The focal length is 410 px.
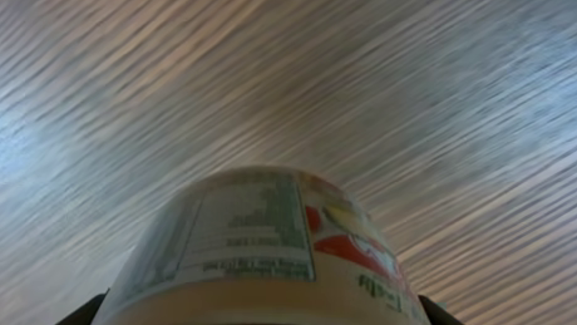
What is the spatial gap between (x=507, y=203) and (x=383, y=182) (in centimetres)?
5.8

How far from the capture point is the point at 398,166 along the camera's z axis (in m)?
0.17

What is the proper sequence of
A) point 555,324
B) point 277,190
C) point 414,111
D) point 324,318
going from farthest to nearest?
point 555,324 > point 414,111 > point 277,190 > point 324,318

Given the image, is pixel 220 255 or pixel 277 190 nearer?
pixel 220 255

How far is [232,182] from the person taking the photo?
0.315 feet

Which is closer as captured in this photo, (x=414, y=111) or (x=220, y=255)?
(x=220, y=255)

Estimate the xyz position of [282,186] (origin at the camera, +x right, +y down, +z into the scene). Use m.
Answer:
(-0.001, 0.006, 0.095)

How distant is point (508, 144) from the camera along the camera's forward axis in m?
0.17

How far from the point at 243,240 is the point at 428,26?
0.360 feet

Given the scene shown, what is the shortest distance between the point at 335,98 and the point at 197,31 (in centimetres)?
5.5

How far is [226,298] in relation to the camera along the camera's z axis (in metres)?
0.06

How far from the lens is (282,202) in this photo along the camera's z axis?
0.289ft

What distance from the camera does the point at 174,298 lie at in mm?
64

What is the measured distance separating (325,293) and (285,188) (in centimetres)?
3.3

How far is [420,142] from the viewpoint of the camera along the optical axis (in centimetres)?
16.4

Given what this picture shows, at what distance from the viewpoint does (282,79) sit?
0.482 feet

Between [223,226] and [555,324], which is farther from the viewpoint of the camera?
[555,324]

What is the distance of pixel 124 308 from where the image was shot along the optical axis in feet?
0.22

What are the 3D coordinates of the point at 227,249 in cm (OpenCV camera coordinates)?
(-1.1, 1.6, 7.3)

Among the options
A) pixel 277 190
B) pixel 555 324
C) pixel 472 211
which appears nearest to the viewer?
pixel 277 190

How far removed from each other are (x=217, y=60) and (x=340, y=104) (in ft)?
0.16

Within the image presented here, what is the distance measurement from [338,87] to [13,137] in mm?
121

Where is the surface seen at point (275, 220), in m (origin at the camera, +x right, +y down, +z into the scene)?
(-0.003, 0.012, 0.082)
